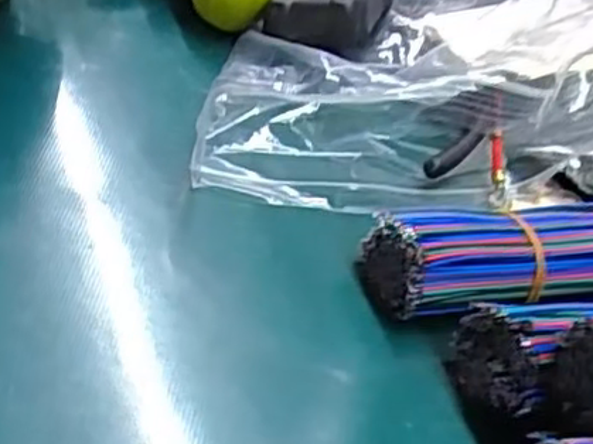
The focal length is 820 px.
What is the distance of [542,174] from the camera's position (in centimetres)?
41.5

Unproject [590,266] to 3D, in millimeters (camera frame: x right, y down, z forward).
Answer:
(104, 18, 354)

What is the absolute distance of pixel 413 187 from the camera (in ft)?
1.32

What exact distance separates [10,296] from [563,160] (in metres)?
0.26

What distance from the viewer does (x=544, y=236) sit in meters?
0.35

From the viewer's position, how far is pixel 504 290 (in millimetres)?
343

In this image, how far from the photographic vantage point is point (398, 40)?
1.458 ft

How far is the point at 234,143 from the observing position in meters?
0.39

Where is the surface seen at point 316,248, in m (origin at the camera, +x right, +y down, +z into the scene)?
(0.006, 0.012, 0.379)

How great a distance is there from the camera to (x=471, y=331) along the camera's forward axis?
1.087 ft

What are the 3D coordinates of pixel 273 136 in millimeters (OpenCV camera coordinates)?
(-13, -39, 397)

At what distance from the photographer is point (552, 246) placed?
350 millimetres

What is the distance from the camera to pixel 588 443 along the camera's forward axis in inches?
11.06
